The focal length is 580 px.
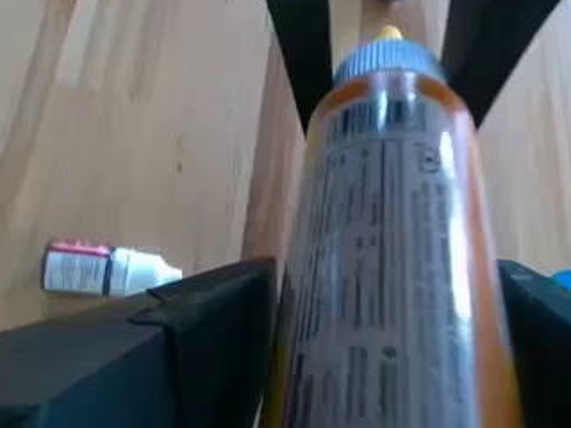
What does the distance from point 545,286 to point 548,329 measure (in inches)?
0.43

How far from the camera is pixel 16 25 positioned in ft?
0.826

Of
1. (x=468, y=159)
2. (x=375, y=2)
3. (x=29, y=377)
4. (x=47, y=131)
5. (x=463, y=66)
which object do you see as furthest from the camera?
(x=375, y=2)

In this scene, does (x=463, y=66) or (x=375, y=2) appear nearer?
(x=463, y=66)

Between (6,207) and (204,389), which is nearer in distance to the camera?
(204,389)

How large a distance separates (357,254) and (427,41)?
0.809 feet

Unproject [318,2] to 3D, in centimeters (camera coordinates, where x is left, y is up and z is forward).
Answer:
(-0.7, 4.2, 11.2)

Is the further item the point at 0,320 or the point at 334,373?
the point at 0,320

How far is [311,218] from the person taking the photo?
0.092 metres

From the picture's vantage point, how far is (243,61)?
0.271 metres

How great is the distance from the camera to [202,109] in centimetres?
26.0

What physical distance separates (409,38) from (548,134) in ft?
0.299

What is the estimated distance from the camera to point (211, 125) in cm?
25.8

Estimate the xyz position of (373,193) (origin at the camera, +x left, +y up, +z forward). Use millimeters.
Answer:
(-14, 3, 87)

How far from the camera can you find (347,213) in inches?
3.41

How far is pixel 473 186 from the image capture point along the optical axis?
3.65 inches

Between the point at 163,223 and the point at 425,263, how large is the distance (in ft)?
0.582

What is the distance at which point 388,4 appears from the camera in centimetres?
29.9

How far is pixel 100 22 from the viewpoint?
261 mm

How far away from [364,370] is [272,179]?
19.1 cm

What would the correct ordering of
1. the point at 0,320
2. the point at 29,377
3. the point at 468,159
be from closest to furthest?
the point at 29,377 → the point at 468,159 → the point at 0,320

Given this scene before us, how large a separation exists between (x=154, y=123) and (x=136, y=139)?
11 mm

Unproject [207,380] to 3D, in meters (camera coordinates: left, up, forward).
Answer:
(0.009, -0.019, 0.070)
